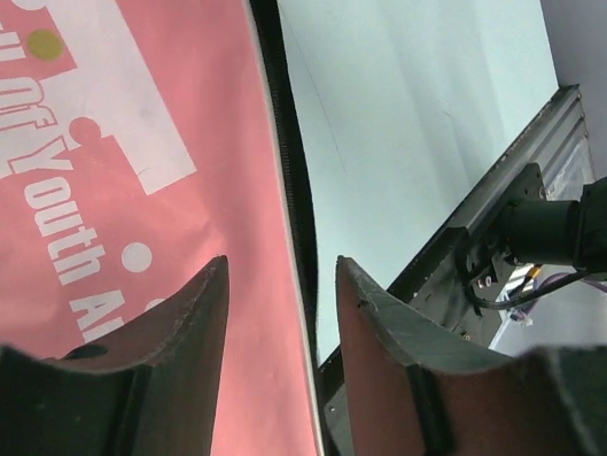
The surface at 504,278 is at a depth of 45 cm.
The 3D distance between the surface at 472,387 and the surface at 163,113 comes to 17 cm.
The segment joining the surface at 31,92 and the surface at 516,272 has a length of 46 cm.
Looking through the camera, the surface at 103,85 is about 18 cm away.
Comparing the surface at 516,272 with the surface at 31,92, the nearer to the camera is the surface at 31,92.
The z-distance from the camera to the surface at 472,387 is 5 cm.
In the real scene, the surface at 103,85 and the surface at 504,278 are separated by 41 cm, point to point.
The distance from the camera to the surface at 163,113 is 19 cm.
